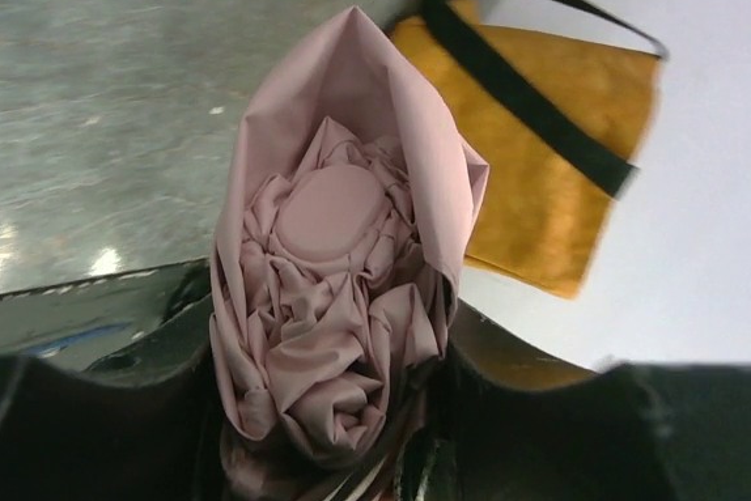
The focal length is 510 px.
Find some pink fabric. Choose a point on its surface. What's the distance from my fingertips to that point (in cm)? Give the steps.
Where the fingertips would meet: pixel (333, 260), depth ≈ 14.9 cm
Pink fabric: pixel (356, 183), depth ≈ 9.2 cm
Ahead = object depth - fingertip depth = 9.2 - 14.9 = -5.7 cm
Right of the fingertips ≈ 0.5 cm
Down from the fingertips ≈ -2.1 cm
Total distance = √(ahead² + right² + down²) = √((-5.7)² + 0.5² + (-2.1)²) = 6.1 cm
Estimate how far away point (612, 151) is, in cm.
41.7
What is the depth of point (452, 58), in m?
0.457
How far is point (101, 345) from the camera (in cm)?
43.8
